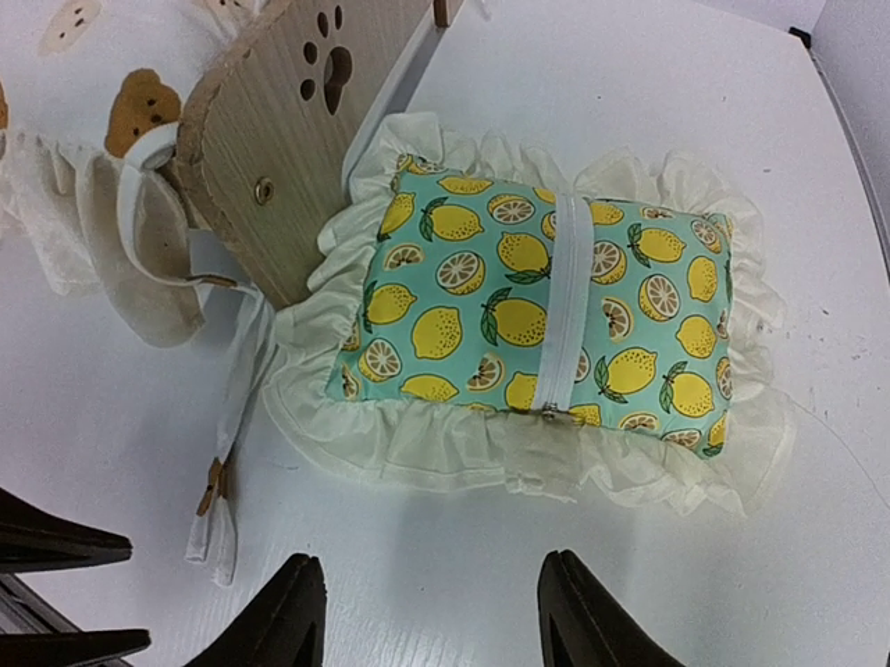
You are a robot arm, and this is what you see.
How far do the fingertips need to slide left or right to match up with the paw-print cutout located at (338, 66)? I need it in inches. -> 1.9 inches left.
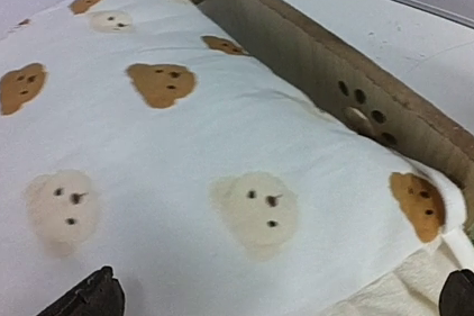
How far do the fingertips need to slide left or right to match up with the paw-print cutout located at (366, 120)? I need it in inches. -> 2.2 inches right.
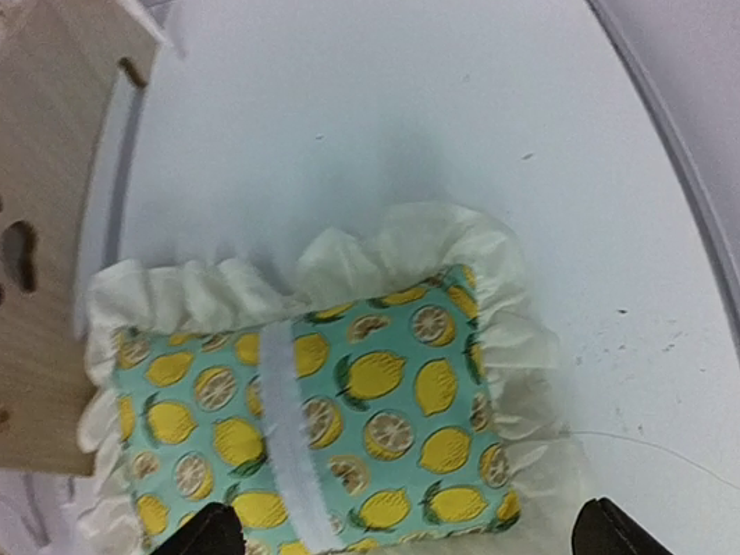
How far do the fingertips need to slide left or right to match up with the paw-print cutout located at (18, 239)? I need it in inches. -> 7.5 inches left.
